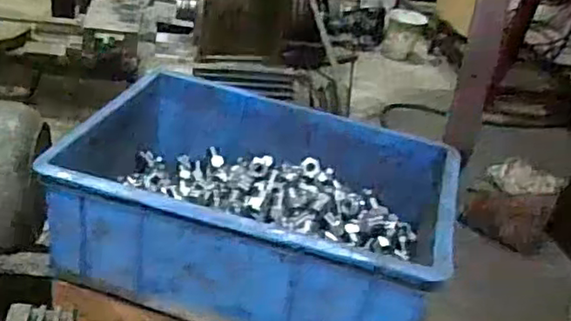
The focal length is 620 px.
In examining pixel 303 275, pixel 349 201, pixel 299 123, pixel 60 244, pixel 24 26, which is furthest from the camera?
pixel 24 26

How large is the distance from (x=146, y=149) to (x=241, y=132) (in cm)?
13.4

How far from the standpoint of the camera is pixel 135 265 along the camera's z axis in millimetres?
632

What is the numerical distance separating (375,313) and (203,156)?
37.1 centimetres

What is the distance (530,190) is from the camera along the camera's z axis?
2.510 meters

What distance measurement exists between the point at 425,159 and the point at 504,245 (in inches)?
72.20

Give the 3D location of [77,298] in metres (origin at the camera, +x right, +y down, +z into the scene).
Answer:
(-0.235, 0.157, 0.669)

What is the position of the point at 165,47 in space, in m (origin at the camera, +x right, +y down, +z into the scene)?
(-0.268, -0.252, 1.367)

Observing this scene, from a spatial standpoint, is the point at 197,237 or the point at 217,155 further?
the point at 217,155

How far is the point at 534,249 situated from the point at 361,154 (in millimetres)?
1799

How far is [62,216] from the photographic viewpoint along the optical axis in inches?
24.38

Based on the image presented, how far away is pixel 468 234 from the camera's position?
257.2 cm

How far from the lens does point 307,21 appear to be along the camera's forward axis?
53.96 inches

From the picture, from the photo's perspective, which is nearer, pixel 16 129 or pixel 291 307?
pixel 291 307

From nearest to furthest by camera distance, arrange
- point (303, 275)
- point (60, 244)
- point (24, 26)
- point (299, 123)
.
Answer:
point (303, 275), point (60, 244), point (299, 123), point (24, 26)

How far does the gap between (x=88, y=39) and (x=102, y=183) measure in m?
0.733

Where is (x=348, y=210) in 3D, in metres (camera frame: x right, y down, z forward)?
(0.070, 0.060, 0.759)

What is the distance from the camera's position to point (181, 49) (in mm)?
1366

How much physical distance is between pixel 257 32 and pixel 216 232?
863mm

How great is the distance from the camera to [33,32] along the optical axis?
135.1 cm

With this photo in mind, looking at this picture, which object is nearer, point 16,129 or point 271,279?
point 271,279

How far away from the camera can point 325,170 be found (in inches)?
32.30

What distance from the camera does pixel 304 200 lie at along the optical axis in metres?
0.720
